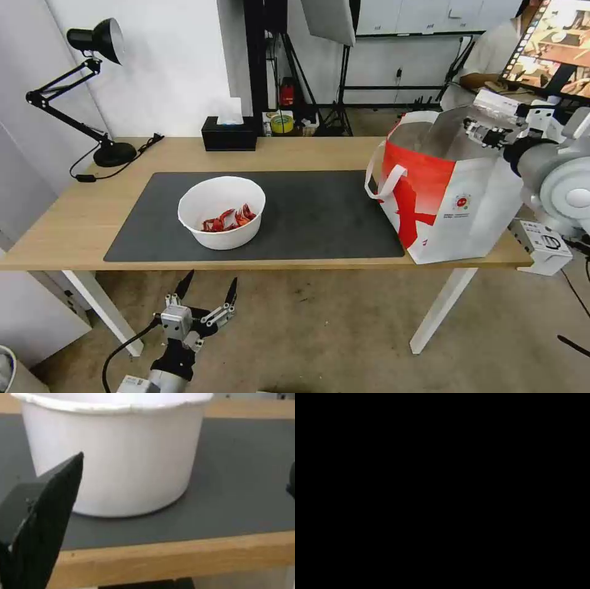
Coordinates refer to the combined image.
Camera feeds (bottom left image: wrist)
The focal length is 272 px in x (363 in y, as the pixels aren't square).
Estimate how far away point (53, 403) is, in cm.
23.8
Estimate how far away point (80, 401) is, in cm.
40.9
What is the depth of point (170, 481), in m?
0.30
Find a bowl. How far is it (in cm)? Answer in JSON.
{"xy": [115, 447], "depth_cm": 26.1}
